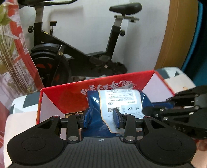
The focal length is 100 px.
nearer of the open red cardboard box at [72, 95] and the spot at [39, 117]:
the spot at [39, 117]
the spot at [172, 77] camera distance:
44 cm
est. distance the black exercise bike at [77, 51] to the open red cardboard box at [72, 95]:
57 cm
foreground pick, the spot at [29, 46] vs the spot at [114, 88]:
the spot at [114, 88]
